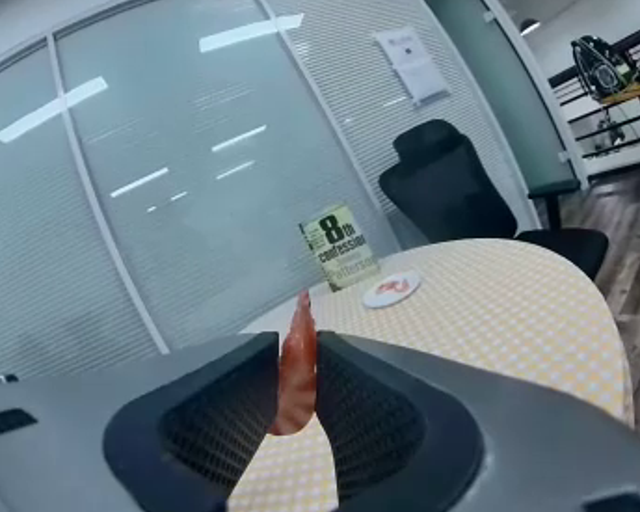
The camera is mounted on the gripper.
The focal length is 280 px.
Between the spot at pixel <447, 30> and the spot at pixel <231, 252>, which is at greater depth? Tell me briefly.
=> The spot at pixel <447, 30> is farther.
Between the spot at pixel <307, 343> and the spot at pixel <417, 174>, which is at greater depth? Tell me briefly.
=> The spot at pixel <417, 174> is farther.
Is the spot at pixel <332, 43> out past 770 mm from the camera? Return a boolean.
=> True
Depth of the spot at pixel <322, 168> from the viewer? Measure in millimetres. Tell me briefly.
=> 1203 mm from the camera.
